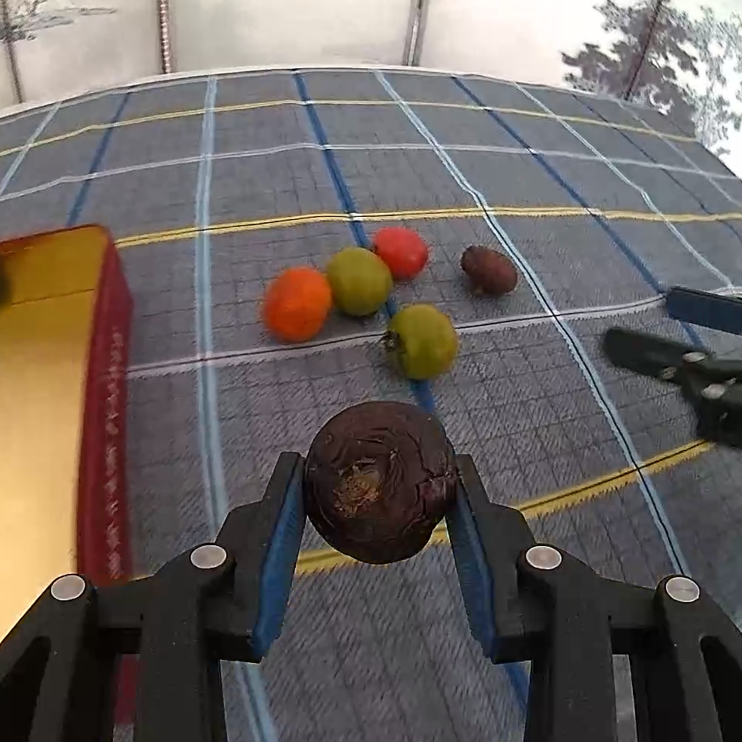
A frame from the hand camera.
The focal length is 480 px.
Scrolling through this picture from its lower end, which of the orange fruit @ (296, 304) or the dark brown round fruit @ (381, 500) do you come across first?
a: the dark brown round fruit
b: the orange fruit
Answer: a
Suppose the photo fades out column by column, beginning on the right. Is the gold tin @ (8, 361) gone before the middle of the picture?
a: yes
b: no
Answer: b
